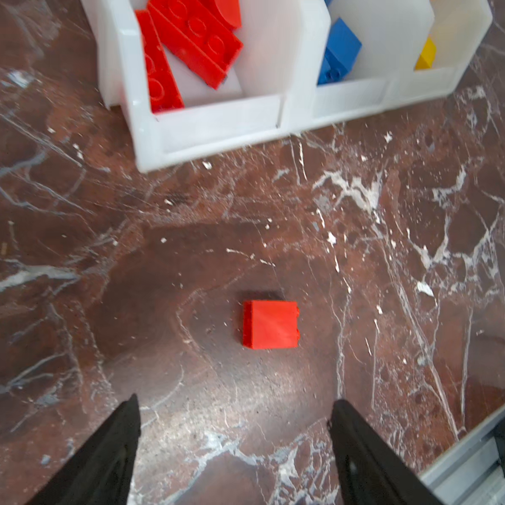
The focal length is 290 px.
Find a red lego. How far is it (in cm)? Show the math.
Pixel: (271, 317)
Edges: (243, 324), (297, 324)
Apparent size = 297 - 243 = 54 px
Real size ≈ 4.1 cm
Depth = focal length · real size / apparent size = 290 · 4.1 / 54 = 22.0 cm
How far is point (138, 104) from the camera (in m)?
0.14
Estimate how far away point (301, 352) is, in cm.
23.2
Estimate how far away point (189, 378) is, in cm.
19.4
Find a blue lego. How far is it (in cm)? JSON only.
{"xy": [342, 50], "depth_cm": 24.7}
